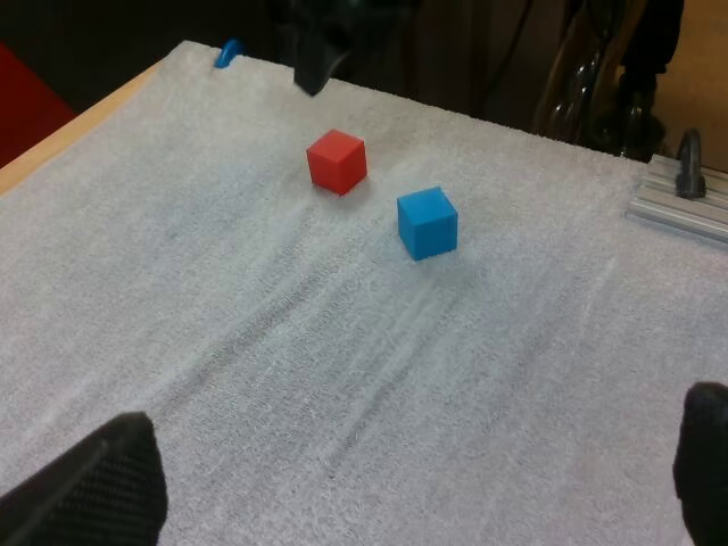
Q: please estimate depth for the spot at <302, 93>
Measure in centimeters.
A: About 78.5 cm
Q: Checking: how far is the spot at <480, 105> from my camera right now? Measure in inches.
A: About 63.0 in
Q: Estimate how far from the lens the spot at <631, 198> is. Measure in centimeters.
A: About 61.3 cm
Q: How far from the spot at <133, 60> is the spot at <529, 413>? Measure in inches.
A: About 37.4 in
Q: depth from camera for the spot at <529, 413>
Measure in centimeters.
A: About 48.0 cm
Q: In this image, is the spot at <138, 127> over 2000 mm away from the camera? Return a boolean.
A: False
